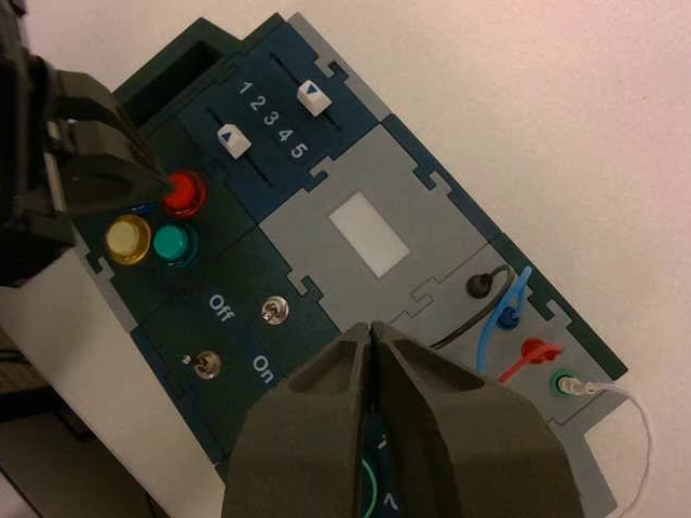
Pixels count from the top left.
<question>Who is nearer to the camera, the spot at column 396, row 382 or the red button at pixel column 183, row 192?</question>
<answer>the spot at column 396, row 382</answer>
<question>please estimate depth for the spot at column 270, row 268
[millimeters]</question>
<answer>286 mm</answer>
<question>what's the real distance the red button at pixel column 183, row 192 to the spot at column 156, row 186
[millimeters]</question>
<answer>37 mm</answer>
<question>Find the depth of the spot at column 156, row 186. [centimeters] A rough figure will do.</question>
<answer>26 cm</answer>
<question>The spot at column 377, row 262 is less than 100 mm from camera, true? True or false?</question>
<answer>false</answer>
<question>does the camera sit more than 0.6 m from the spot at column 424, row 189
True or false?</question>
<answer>false</answer>
